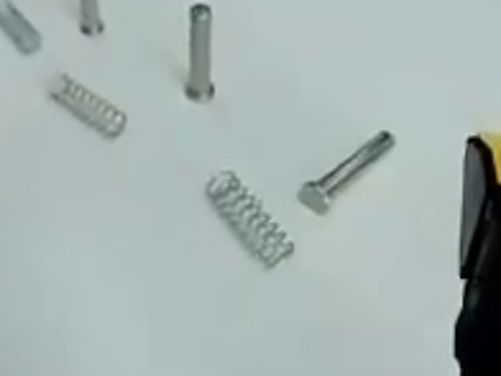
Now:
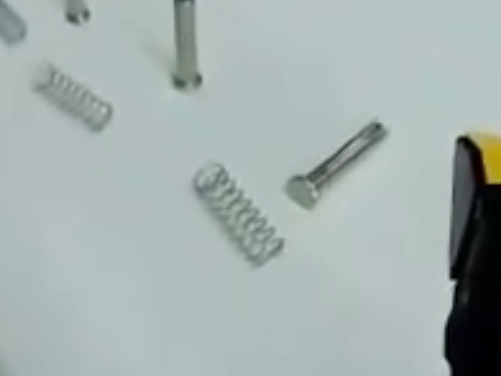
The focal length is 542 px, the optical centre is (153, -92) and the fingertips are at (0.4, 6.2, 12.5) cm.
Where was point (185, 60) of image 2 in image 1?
[199, 71]
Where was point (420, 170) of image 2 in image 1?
[425, 178]
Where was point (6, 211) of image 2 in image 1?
[21, 216]
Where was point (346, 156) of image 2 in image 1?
[356, 164]
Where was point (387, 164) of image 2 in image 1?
[394, 173]
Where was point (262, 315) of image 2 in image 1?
[273, 317]
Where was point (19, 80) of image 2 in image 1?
[33, 89]
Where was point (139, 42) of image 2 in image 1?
[153, 53]
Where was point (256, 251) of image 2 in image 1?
[267, 254]
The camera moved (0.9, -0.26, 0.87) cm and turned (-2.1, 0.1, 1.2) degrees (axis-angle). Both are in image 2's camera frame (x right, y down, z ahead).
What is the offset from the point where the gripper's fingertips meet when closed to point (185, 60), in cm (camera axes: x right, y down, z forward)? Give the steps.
In image 1: (199, 71)
Lens distortion: small
Without the rotation = (199, 71) rotated by (2.1, -0.1, -1.2) degrees = (201, 49)
Parallax in x = 201 - 185 = 16 px
Pixels from centre = 201 - 153 = 48 px
Depth = (focal length * move right - pixels from centre * move ahead) / parallax = (542 * 0.9 - 48 * 0.87) / 16 = (487.8 - 41.76) / 16 = 446.04 / 16 = 27.9 cm
Right of the camera: about 1.7 cm
Down from the camera: about 8.1 cm
From the fingertips = (right, down, depth) - fingertips = (1.7, 8.1, 27.9) - (0.4, 6.2, 12.5) = (1.3, 1.9, 15.4) cm
If I closed now, would that point be between the fingertips? no
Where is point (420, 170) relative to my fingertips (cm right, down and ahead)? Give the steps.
In image 1: (425, 178)
Lens distortion: too large to triangulate
Estimated depth: about 21.6 cm
Right of the camera: about 12.8 cm
Down from the camera: about 12.6 cm
From the fingertips = (right, down, depth) - fingertips = (12.8, 12.6, 21.6) - (0.4, 6.2, 12.5) = (12.4, 6.4, 9.1) cm
If I closed now, would that point be between the fingertips? no
